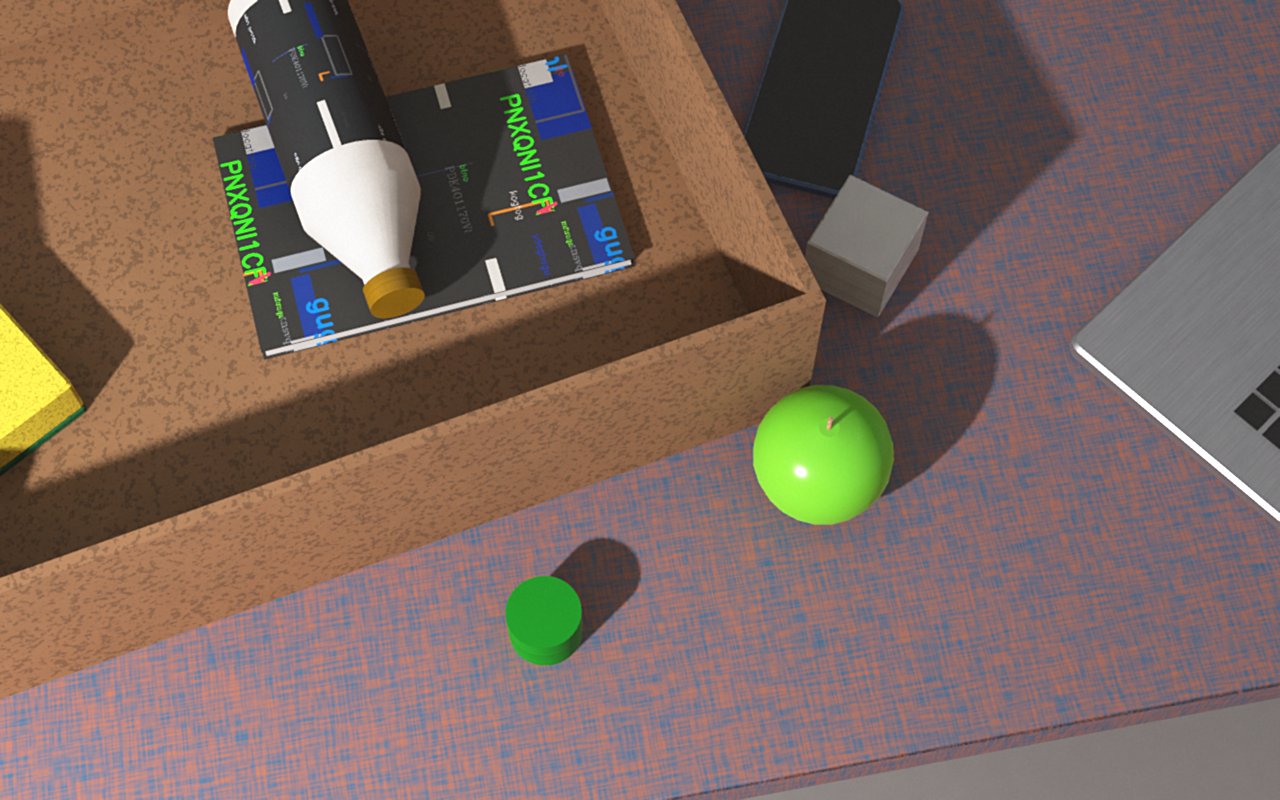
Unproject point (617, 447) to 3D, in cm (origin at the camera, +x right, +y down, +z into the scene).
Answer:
(-1.2, 2.5, 96.6)

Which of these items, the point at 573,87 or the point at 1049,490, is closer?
the point at 1049,490

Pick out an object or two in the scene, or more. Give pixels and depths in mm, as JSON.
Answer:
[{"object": "bottle", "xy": [335, 140], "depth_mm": 994}, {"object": "book", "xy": [475, 213], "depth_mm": 1054}]

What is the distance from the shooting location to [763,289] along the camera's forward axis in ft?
3.242

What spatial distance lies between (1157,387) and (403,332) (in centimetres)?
41.2

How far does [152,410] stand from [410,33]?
28.0 cm

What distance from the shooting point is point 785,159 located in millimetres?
1076

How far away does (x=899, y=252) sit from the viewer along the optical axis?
1009 mm

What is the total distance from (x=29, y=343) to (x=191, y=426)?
0.310 feet

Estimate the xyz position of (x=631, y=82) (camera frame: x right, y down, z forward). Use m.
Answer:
(-0.005, -0.188, 1.105)

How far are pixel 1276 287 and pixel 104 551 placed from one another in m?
0.638

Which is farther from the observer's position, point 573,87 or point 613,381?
point 573,87

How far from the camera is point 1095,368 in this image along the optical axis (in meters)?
1.017

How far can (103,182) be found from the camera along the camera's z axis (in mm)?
1074

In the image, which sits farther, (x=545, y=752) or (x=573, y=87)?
(x=573, y=87)

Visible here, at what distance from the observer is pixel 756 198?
93.9 cm

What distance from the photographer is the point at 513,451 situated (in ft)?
3.023

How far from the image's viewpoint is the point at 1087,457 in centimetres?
100.4
